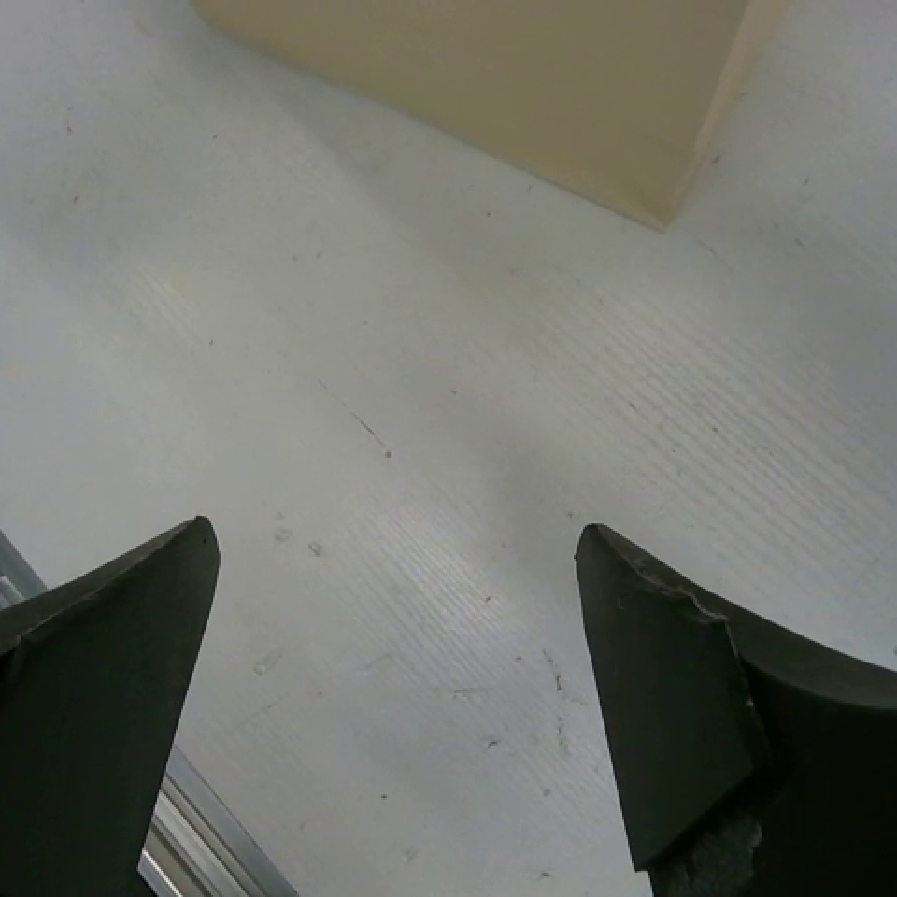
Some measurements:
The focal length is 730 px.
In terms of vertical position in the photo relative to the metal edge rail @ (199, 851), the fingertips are further up.
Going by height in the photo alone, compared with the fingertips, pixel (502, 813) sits lower.
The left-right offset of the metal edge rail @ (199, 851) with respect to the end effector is 0.09 m to the left.
